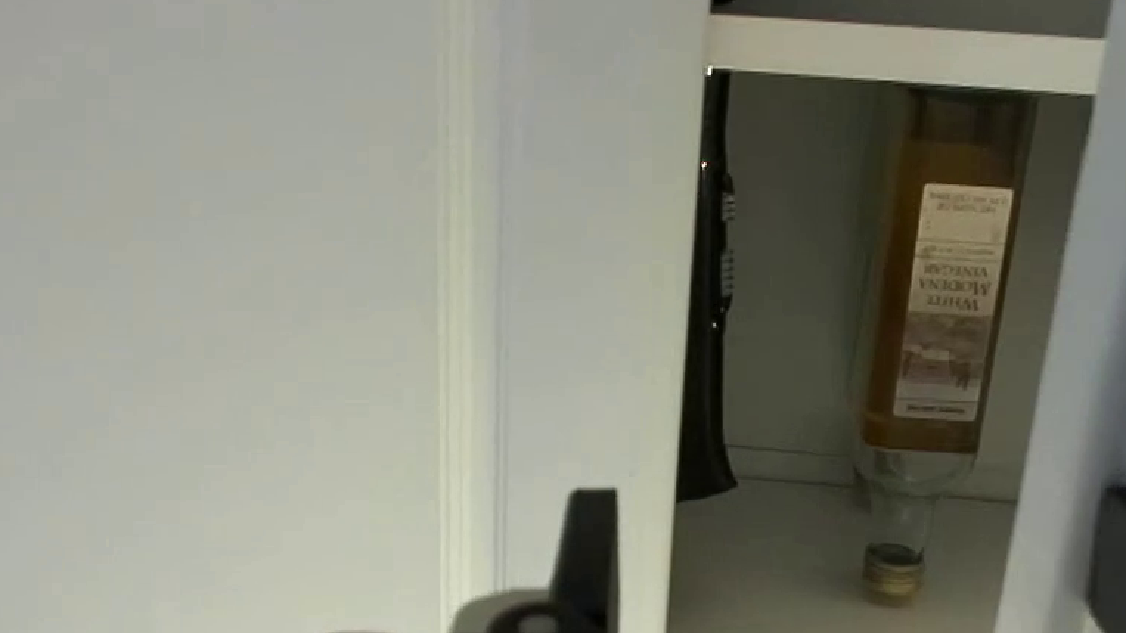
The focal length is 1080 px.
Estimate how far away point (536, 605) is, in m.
0.122
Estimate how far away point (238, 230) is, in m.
0.385
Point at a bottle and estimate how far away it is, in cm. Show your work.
Pixel: (943, 251)
Endpoints: (870, 334), (993, 355)
Size in the image = √((993 - 870)² + (355 - 334)²) = 125 px
Real size ≈ 5.7 cm
Depth = focal length × real size / size in the image = 1080 × 5.7 / 125 = 49.2 cm
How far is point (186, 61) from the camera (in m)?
0.368
